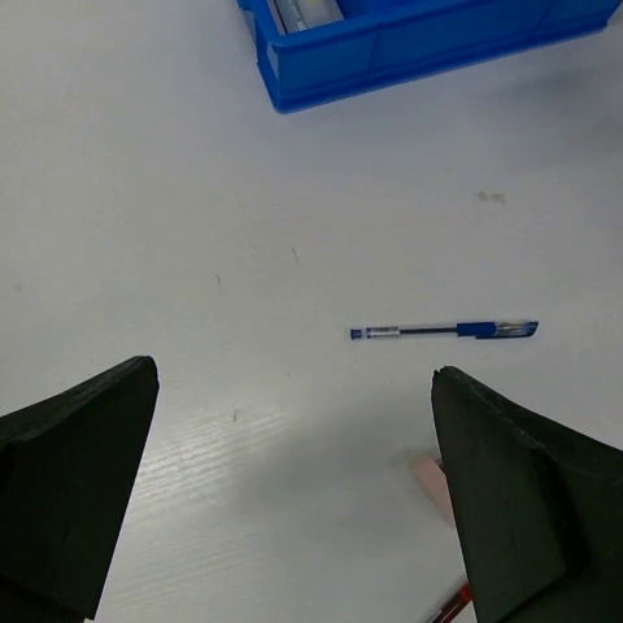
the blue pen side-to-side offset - 170 millimetres right
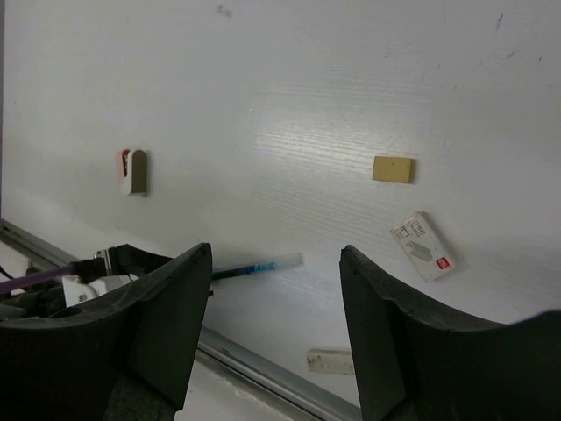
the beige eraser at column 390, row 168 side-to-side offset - 95 millimetres right
